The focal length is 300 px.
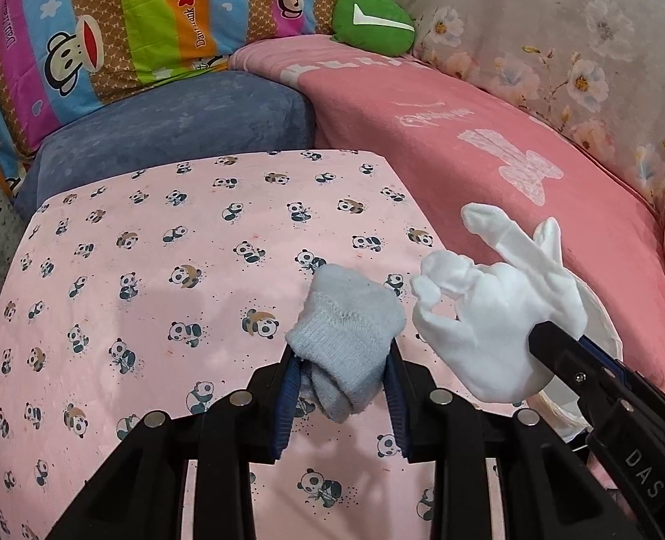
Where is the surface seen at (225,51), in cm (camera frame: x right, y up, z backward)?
(-36.8, 73.3, -74.9)

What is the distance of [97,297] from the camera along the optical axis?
256mm

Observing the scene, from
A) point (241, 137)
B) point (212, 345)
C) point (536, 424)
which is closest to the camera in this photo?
point (536, 424)

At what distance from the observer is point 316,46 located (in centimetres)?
82.7

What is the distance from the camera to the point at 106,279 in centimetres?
27.1

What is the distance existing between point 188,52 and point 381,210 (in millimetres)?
812

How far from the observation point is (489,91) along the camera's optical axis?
0.849 metres

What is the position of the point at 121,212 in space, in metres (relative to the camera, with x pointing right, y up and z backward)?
(-0.302, 0.080, -0.338)

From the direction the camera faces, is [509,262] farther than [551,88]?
No

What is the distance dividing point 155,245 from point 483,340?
13.55 inches

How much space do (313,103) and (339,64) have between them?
0.649 feet

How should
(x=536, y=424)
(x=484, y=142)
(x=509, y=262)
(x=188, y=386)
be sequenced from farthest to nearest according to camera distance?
(x=484, y=142), (x=188, y=386), (x=509, y=262), (x=536, y=424)

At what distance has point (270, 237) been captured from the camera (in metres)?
0.339

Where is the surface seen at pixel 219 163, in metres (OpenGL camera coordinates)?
(-0.181, 0.168, -0.423)

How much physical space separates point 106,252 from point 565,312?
1.443 feet

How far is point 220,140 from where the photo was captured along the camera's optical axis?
58.2cm

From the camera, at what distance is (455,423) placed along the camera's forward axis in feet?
0.206

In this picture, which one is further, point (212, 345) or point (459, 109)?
point (459, 109)

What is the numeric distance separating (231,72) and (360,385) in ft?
3.325

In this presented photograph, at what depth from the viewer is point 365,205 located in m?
0.394

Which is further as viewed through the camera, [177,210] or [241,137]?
[241,137]

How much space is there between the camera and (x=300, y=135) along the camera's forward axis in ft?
2.420

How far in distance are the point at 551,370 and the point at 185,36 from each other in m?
1.027
